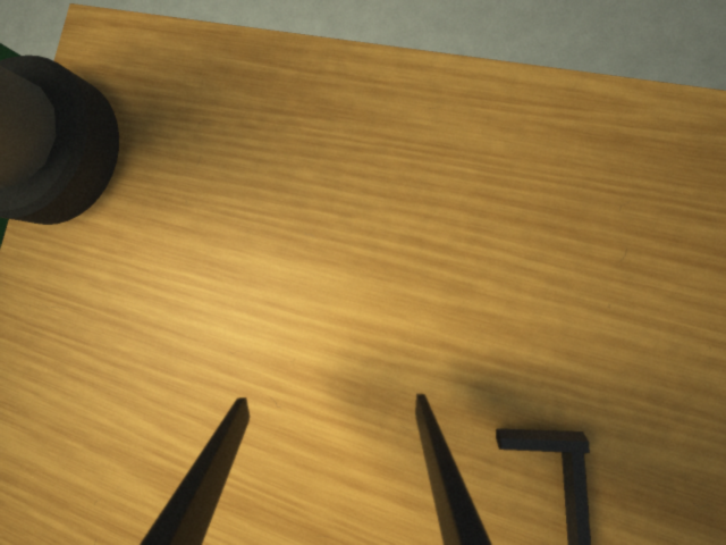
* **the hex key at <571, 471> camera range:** 12.0 cm.
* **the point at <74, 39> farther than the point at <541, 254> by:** 4.5 cm.
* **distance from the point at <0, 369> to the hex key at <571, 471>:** 30.3 cm.
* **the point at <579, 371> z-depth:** 12.8 cm.
